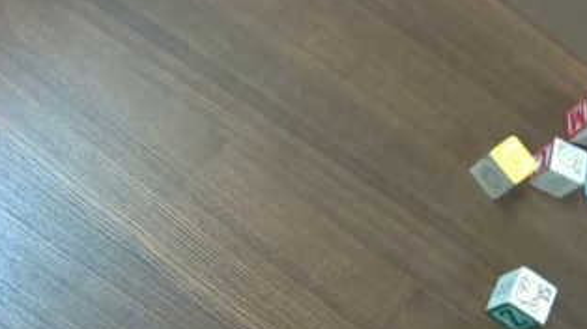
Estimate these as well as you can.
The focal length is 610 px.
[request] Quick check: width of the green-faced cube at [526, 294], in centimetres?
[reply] 3.9 centimetres
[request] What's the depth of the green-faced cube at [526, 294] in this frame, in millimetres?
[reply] 405 millimetres
